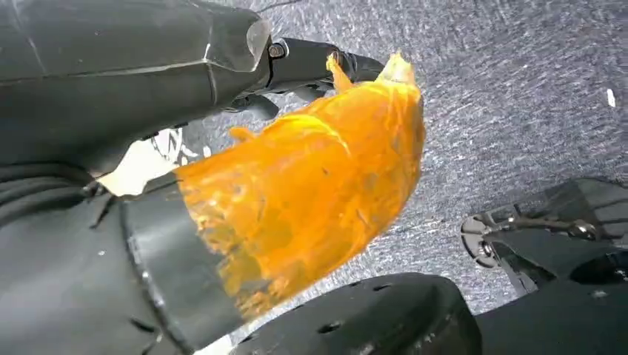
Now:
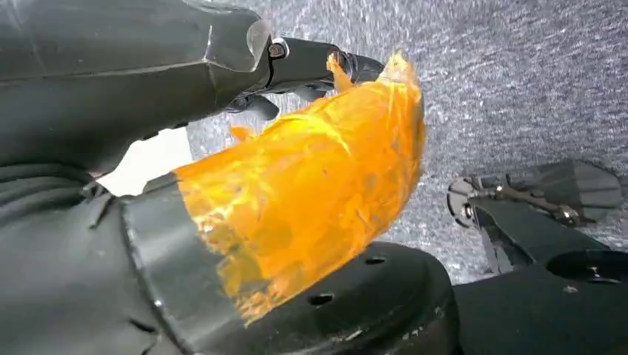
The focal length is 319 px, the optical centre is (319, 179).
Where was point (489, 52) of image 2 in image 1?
[466, 95]
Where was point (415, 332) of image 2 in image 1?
[428, 339]
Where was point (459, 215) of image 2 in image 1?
[479, 255]
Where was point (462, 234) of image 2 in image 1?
[488, 275]
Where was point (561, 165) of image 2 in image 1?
[566, 186]
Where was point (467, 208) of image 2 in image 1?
[485, 246]
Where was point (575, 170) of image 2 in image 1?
[581, 188]
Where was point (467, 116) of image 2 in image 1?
[461, 156]
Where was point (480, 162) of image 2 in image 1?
[486, 198]
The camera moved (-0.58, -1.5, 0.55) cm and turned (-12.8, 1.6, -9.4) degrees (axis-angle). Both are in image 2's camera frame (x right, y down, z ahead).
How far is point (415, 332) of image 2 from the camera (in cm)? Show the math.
In image 1: (428, 339)
Lens distortion: small
Corrected for the turn = (428, 339) rotated by (12.8, -1.6, 9.4) degrees = (390, 270)
Parallax in y = 270 - 332 = -62 px
Pixels from centre = 270 - 179 = 91 px
Depth = (focal length * move down - pixels from centre * move ahead) / parallax = (319 * (-1.5) - 91 * 0.55) / (-62) = (-478.5 - 50.05) / (-62) = -528.55 / (-62) = 8.5 cm
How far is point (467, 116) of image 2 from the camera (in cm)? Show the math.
In image 1: (461, 156)
Lens distortion: small
Corrected for the turn = (461, 156) rotated by (12.8, -1.6, 9.4) degrees = (463, 107)
Parallax in y = 107 - 116 = -9 px, too small to triangulate
Depth ~ 54.0 cm
